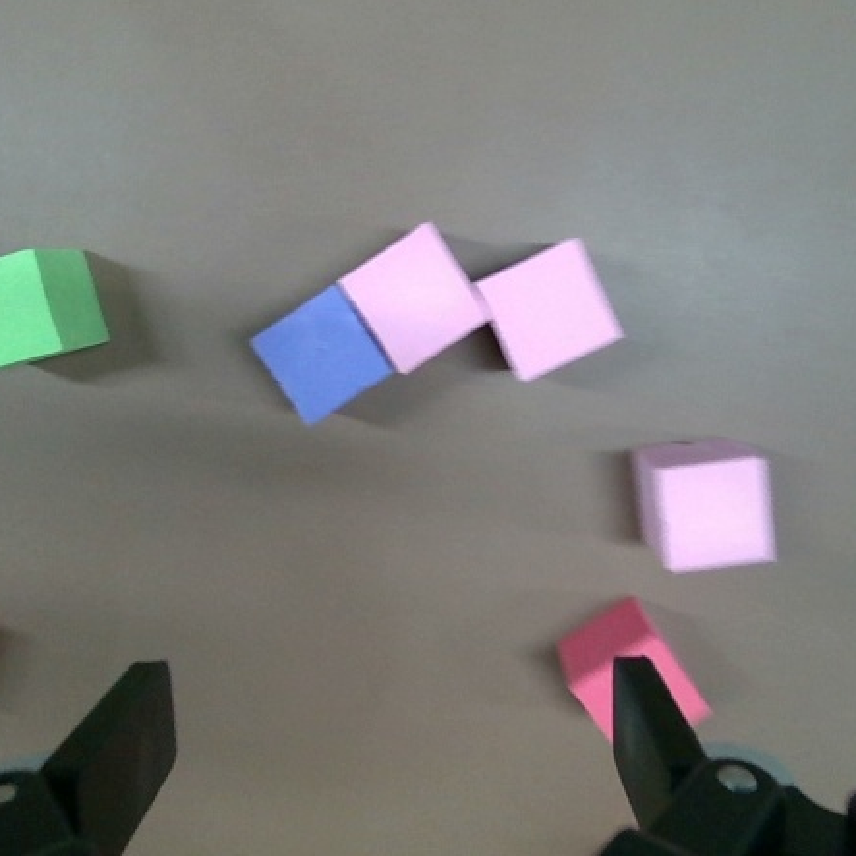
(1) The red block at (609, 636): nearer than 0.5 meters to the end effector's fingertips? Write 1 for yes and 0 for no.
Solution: 1
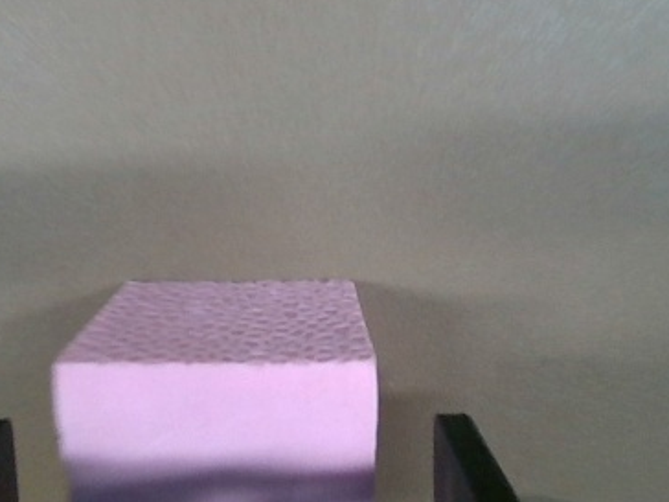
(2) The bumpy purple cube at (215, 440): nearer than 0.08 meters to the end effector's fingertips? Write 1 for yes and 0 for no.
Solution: 1
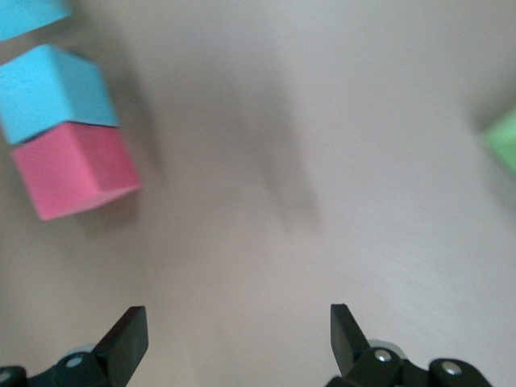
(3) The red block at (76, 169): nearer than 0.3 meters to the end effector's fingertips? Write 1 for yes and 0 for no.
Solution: 1
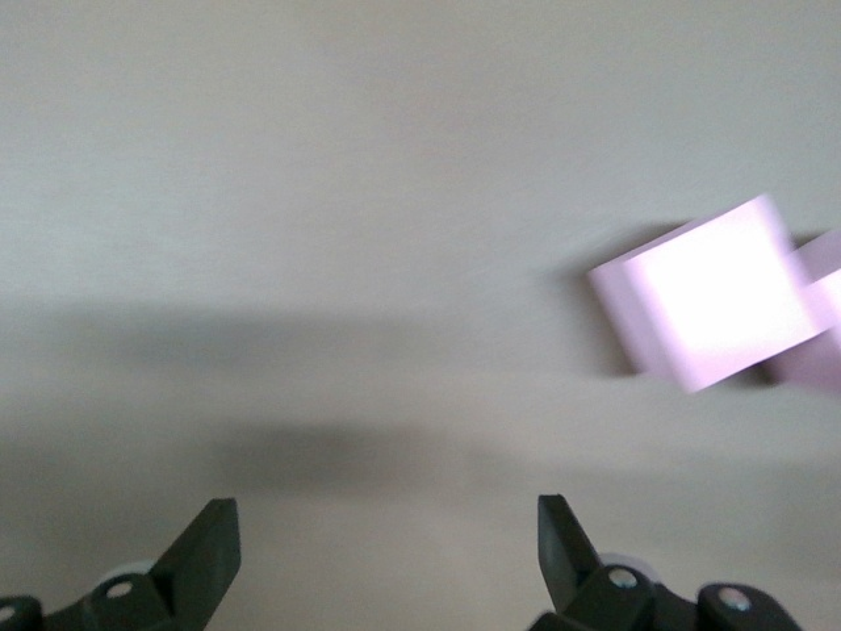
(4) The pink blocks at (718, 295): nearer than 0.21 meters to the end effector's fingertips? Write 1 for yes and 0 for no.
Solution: 1
